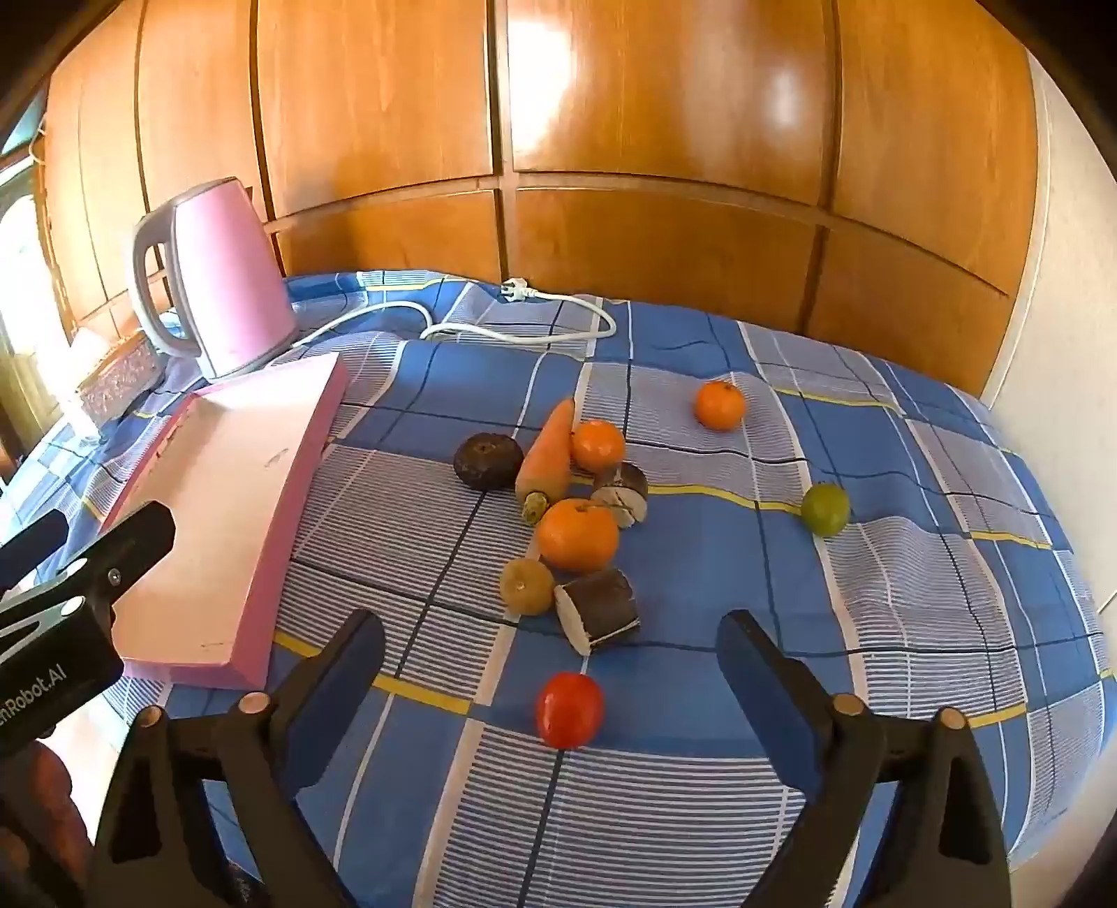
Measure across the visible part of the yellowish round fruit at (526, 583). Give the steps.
Actual size: about 2.6 cm
Opposite edges: (522, 614), (530, 559)
Apparent size = sqrt((530 - 522)^2 + (614 - 559)^2) = 56 px
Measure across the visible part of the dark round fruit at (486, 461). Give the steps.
Actual size: about 3.8 cm
Opposite edges: (475, 490), (497, 434)
Apparent size = sqrt((497 - 475)^2 + (490 - 434)^2) = 60 px
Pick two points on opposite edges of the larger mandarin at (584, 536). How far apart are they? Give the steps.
Actual size: about 4.1 cm
Opposite edges: (536, 532), (618, 540)
Apparent size = sqrt((618 - 536)^2 + (540 - 532)^2) = 82 px
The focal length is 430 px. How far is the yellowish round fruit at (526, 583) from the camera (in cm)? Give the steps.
Depth = focal length * actual size / apparent size = 430 * 2.6 / 56 = 20.0 cm
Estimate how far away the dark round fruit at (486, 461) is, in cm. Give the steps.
Depth = focal length * actual size / apparent size = 430 * 3.8 / 60 = 27.2 cm
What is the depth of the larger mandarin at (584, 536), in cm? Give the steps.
Depth = focal length * actual size / apparent size = 430 * 4.1 / 82 = 21.5 cm
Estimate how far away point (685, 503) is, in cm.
25.4
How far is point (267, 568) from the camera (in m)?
0.184
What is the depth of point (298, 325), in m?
0.458
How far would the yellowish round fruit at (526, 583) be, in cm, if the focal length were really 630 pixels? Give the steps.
Depth = focal length * actual size / apparent size = 630 * 2.6 / 56 = 29.2 cm
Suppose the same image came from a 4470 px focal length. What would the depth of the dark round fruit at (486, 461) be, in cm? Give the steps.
Depth = focal length * actual size / apparent size = 4470 * 3.8 / 60 = 283.1 cm
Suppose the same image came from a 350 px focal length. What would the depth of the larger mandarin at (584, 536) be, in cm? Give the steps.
Depth = focal length * actual size / apparent size = 350 * 4.1 / 82 = 17.5 cm
